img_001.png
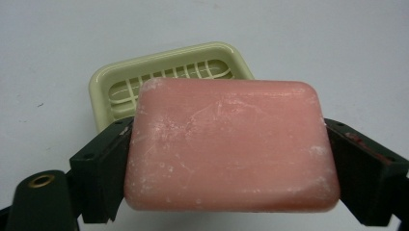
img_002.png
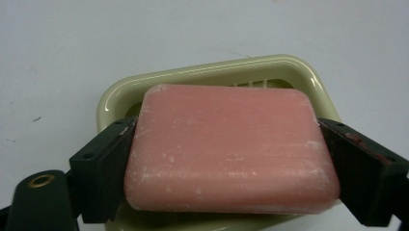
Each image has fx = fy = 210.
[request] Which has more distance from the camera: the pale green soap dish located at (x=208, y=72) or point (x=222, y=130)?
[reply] the pale green soap dish located at (x=208, y=72)
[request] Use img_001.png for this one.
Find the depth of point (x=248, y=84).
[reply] 8.4 cm
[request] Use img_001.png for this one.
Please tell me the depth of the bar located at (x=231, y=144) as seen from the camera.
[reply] 7.3 cm
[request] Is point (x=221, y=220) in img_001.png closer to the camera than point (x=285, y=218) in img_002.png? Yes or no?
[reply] no
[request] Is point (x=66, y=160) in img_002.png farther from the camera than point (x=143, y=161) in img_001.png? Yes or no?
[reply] yes
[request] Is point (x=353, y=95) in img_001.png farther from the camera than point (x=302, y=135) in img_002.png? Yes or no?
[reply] yes
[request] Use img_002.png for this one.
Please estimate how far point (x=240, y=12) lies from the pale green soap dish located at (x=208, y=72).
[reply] 9.8 cm
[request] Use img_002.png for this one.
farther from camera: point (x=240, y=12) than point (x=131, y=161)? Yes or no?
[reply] yes
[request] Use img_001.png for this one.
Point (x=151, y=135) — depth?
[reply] 7.4 cm
